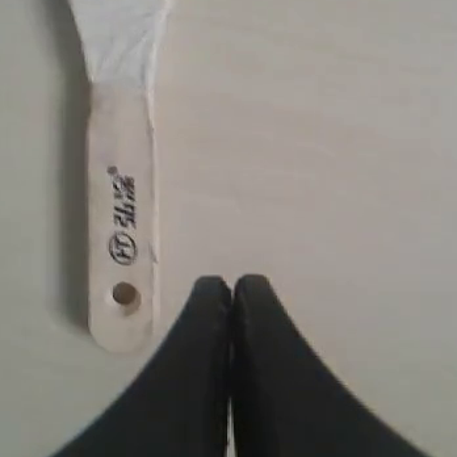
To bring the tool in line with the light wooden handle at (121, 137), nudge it left.
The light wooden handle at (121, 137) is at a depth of 21.9 cm.
